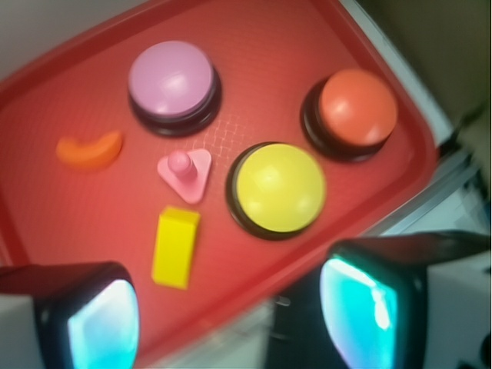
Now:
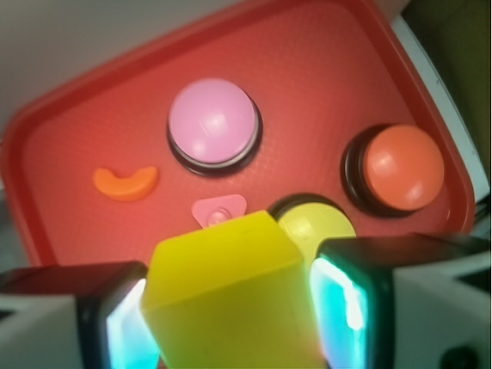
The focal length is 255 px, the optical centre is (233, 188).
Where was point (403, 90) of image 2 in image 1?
[351, 46]
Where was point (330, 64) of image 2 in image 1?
[280, 29]
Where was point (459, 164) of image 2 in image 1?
[413, 105]
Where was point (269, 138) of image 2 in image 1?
[229, 97]
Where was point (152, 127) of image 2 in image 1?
[114, 97]
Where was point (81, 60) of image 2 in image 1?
[45, 41]
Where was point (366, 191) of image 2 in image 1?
[325, 131]
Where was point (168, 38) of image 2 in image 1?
[126, 15]
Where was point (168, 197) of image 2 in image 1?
[134, 160]
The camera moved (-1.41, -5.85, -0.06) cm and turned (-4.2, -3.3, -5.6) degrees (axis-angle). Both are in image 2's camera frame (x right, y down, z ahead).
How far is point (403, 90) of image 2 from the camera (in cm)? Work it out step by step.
In image 1: (351, 46)
Lens distortion: too large to triangulate
Depth by eye ≈ 24.0 cm
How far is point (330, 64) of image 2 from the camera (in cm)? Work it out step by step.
In image 1: (280, 29)
Lens distortion: too large to triangulate
Depth by eye ≈ 24.5 cm
